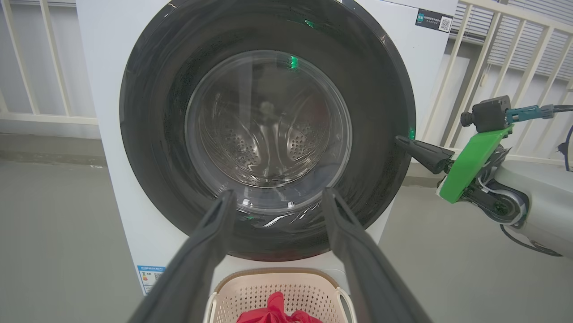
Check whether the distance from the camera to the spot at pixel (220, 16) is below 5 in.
no
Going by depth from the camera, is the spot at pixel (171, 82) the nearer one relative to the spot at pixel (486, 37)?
yes
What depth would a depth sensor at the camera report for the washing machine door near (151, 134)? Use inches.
13.9
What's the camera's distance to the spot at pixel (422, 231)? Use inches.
36.9
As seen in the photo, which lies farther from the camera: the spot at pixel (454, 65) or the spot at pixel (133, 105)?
spot at pixel (454, 65)
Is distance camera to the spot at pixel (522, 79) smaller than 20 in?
no
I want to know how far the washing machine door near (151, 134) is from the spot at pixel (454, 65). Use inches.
64.9
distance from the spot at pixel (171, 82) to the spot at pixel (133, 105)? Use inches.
2.6
